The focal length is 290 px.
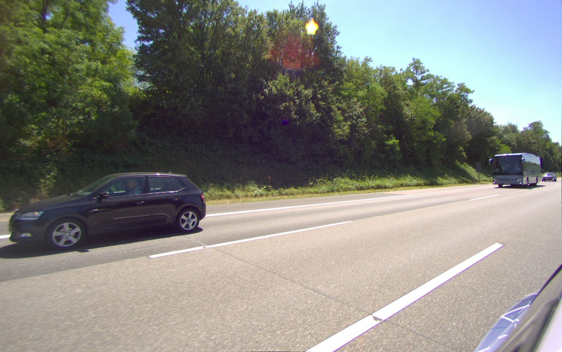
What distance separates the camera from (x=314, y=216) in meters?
9.64

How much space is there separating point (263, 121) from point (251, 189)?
6.58 m

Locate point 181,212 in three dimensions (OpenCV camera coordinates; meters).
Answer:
(-2.32, 0.93, 7.07)

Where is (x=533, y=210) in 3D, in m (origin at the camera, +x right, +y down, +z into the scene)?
(10.05, 1.43, 11.39)

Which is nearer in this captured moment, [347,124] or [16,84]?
[16,84]

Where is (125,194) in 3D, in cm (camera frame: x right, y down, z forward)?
(-335, 47, 642)

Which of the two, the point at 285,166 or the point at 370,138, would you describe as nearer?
the point at 285,166

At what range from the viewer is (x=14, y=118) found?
12.7m

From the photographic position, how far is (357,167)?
29129 mm

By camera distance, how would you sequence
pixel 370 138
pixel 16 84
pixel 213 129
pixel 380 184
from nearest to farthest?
1. pixel 16 84
2. pixel 213 129
3. pixel 380 184
4. pixel 370 138

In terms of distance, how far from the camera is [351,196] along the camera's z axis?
18.1 m

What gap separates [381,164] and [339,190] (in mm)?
11910

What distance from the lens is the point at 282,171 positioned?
22.9m

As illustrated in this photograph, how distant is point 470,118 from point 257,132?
183 feet

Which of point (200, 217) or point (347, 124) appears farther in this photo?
point (347, 124)

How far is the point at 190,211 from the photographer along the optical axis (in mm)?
7200

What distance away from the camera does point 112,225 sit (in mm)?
6117

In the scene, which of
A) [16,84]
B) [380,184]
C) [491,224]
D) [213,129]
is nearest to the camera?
[491,224]

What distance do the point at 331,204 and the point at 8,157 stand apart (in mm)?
14771

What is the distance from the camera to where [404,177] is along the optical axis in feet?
103

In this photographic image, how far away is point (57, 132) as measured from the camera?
554 inches

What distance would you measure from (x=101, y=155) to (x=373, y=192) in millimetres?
17701

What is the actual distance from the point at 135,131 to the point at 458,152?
50.0 metres
